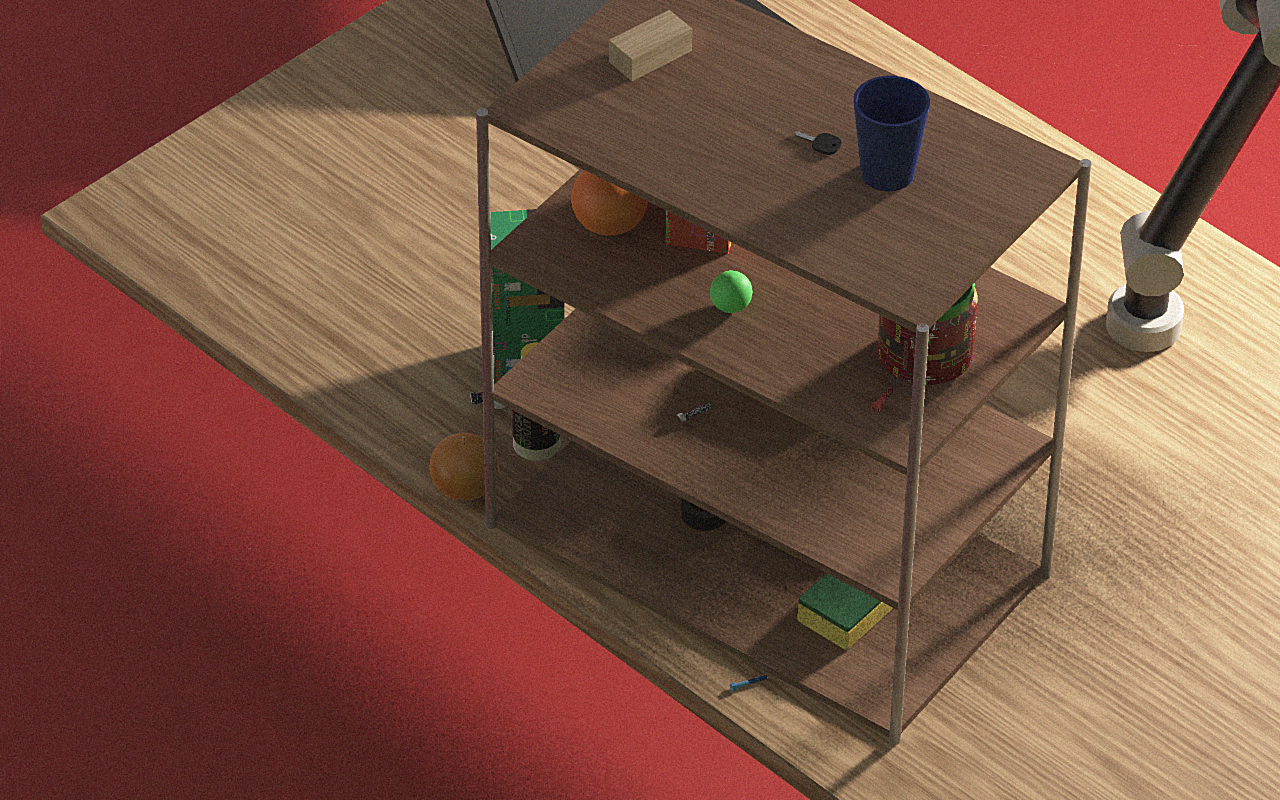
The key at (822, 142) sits 14.3 ft from the camera.
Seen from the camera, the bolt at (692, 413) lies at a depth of 15.1 ft.
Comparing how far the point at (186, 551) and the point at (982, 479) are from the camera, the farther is the point at (186, 551).
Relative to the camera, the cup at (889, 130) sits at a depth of 13.9 ft.
